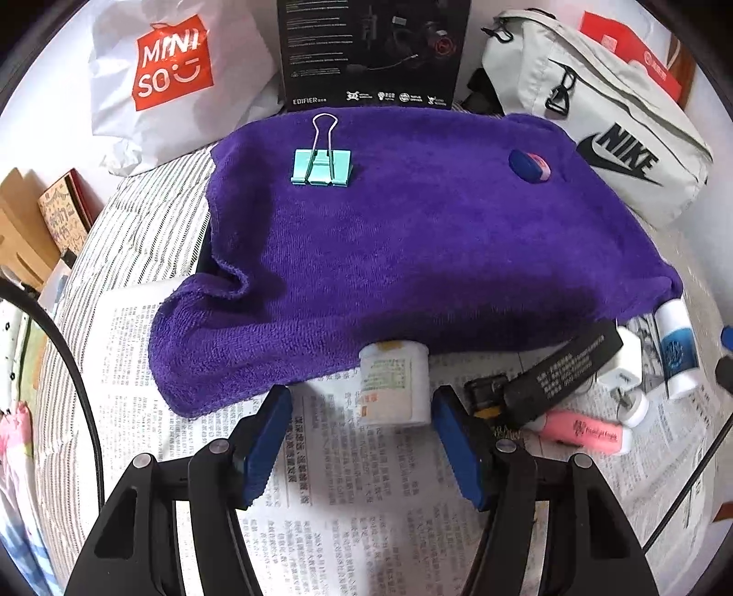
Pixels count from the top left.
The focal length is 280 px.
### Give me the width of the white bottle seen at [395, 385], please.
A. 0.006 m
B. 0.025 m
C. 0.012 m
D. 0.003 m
B

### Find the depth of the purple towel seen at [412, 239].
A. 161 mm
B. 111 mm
A

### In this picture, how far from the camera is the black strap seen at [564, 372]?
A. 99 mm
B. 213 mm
A

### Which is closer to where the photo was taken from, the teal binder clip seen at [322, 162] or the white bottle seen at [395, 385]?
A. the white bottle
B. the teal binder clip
A

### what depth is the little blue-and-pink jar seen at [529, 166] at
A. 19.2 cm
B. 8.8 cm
A

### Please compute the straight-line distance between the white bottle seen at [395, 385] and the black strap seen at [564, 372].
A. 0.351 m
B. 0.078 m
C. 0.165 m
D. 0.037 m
B

